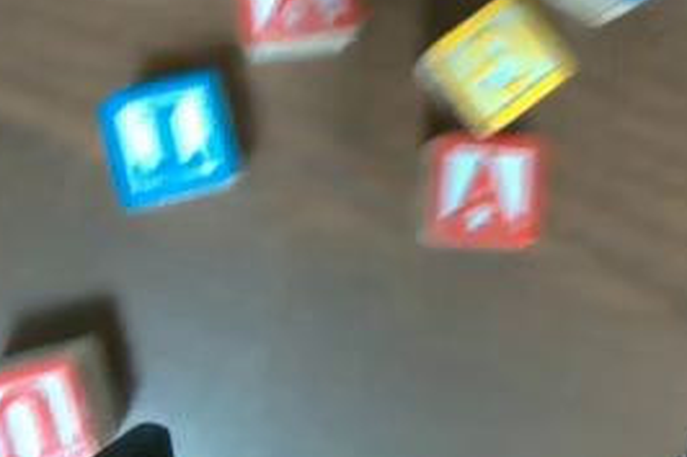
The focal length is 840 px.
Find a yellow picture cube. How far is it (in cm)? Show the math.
Position in the image: (494, 68)
Endpoints: (462, 25), (527, 108)
Span in the image = √((527 − 462)² + (108 − 25)²) = 105 px
True span ≈ 3.0 cm
Distance from the camera = focal length × true span / span in the image = 840 × 3.0 / 105 = 24.0 cm
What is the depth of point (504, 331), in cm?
26.7
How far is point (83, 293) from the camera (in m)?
0.250
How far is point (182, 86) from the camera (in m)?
0.225
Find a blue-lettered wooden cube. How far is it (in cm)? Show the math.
Position in the image: (166, 120)
Endpoints: (110, 154), (232, 124)
Span in the image = √((232 − 110)² + (154 − 124)²) = 126 px
True span ≈ 3.3 cm
Distance from the camera = focal length × true span / span in the image = 840 × 3.3 / 126 = 22.0 cm
